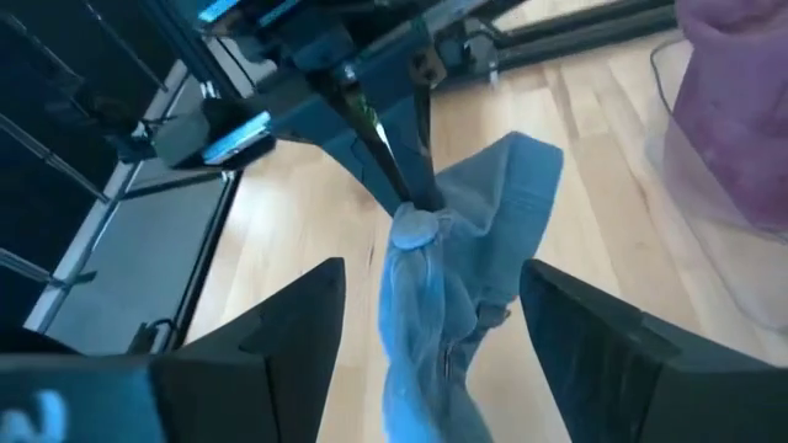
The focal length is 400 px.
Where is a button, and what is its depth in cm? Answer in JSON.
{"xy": [414, 229], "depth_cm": 15.6}
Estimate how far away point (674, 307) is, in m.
0.328
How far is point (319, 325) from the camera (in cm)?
8.3
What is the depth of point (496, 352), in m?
0.351
